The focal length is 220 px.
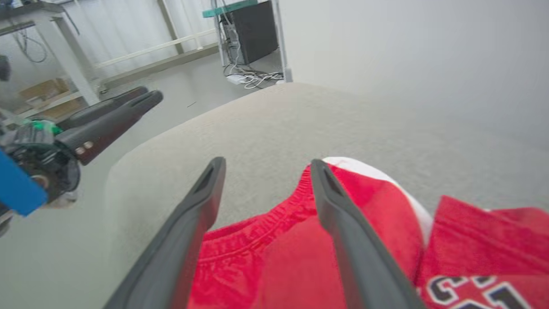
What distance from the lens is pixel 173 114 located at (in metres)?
1.600

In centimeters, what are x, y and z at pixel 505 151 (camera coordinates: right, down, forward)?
(28.1, -0.4, 25.9)

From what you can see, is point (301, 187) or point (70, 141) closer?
point (70, 141)

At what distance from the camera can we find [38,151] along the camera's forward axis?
0.133 m

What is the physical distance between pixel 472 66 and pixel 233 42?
73.36 inches

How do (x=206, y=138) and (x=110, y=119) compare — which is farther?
(x=206, y=138)

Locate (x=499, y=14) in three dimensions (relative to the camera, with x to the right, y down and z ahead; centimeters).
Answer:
(43.1, -26.8, 39.5)

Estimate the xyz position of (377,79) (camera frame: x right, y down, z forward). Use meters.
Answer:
(0.320, -0.234, 0.683)

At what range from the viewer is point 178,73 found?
8.215 ft

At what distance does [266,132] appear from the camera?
14.51 inches

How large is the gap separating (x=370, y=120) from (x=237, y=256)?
11.32 inches

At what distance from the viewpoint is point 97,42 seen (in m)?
2.231

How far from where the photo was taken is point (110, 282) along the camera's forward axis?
0.219 meters

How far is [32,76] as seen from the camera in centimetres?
172.0

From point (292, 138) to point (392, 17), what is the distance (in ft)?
1.603

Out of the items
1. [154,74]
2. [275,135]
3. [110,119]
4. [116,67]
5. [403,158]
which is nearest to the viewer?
[110,119]

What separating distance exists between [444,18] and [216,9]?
1748 millimetres

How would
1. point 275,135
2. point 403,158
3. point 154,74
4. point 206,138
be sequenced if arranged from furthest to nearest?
1. point 154,74
2. point 206,138
3. point 275,135
4. point 403,158

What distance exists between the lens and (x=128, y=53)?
243.5 cm

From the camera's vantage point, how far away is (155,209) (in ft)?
0.931

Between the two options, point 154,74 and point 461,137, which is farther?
point 154,74

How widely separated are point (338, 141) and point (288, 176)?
0.096 metres

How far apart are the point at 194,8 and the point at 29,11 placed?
165.2cm
